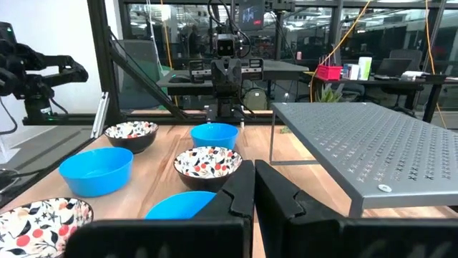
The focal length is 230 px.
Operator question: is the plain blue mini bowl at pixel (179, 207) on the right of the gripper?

Nope

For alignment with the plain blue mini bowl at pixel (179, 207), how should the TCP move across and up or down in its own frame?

Left by 86 mm, then down by 157 mm

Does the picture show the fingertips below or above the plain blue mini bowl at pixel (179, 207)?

Above

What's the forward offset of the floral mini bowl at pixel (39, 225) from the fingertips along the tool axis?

129 mm

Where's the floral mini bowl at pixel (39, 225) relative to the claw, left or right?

Left

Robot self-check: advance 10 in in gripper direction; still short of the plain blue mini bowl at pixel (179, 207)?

Nope

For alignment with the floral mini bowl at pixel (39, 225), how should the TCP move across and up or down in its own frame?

Left by 252 mm, then down by 154 mm

